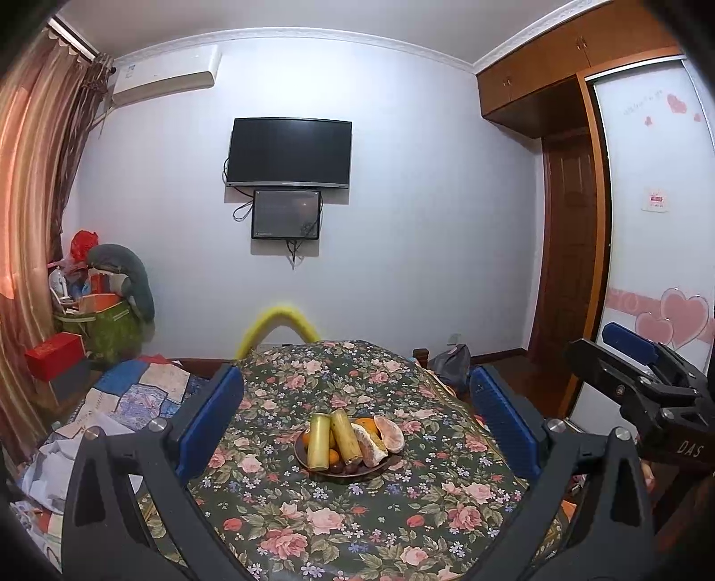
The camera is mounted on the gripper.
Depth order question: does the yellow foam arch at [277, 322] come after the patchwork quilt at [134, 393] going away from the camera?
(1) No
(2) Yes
2
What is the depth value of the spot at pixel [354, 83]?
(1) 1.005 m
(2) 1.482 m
2
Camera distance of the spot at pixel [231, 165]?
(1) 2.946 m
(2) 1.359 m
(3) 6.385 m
2
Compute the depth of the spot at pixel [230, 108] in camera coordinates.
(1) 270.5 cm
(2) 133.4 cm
2
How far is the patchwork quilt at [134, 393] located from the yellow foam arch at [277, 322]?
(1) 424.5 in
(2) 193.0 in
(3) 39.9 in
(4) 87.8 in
3
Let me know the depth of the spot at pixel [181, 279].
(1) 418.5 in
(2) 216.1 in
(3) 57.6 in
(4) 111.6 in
3
